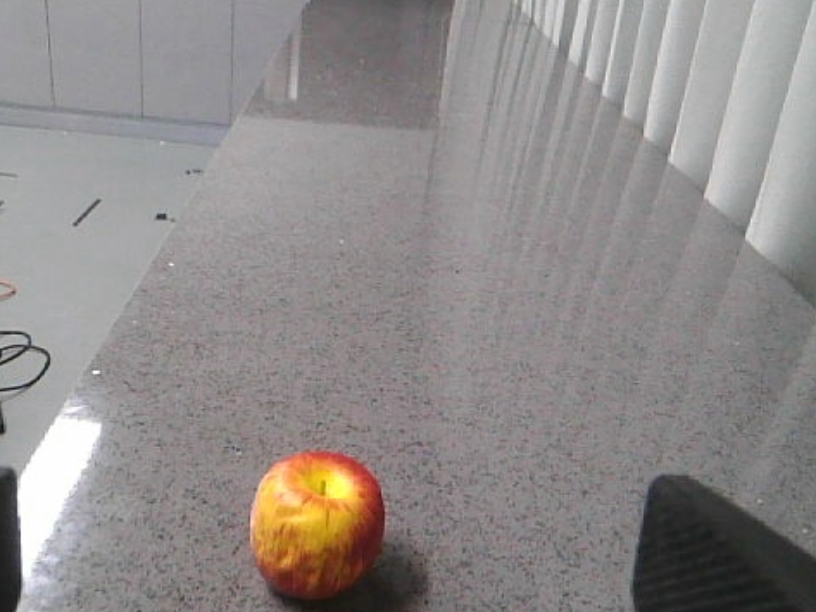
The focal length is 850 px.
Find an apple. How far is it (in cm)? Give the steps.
Pixel: (318, 511)
Opposite edges: (317, 450), (317, 599)
Apparent size = 599 - 450 = 149 px
Real size ≈ 7.8 cm
Depth = focal length * real size / apparent size = 850 * 7.8 / 149 = 44.5 cm
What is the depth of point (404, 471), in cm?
56.9
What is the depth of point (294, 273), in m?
0.832
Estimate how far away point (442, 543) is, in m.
0.510
